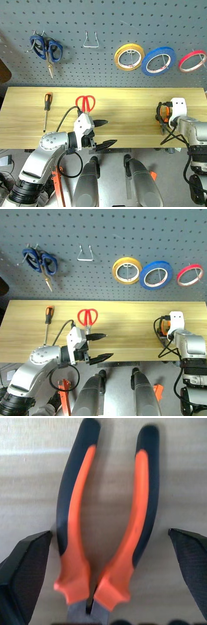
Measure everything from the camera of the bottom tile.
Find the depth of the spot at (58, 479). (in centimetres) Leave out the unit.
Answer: 10.3
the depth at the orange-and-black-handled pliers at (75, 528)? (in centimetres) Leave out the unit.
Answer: 8.9
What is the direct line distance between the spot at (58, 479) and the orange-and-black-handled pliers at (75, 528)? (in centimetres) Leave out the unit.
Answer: 3.4
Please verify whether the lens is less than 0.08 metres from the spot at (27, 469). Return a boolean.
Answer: false
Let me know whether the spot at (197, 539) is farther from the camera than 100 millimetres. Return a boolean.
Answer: false
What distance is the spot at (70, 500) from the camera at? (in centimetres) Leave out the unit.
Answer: 9.0
